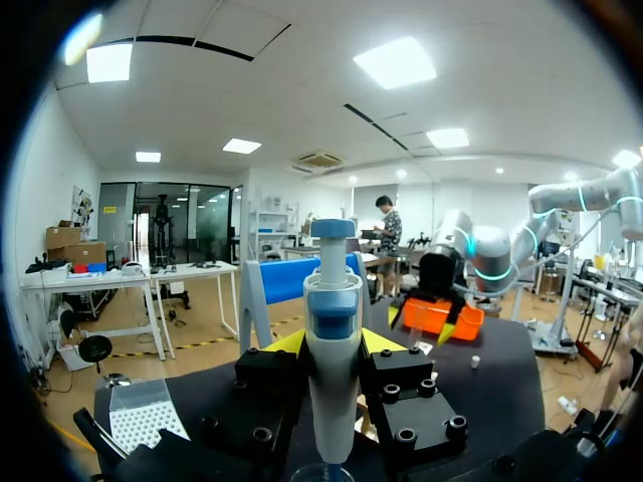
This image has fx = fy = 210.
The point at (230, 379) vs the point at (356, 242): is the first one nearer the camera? yes
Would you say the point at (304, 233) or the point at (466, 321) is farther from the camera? the point at (304, 233)
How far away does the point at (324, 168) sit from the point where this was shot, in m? 5.08 meters
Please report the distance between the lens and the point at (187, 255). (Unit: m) 4.66 meters
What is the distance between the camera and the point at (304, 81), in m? 1.68 meters
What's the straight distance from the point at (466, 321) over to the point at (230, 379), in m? 0.67 meters
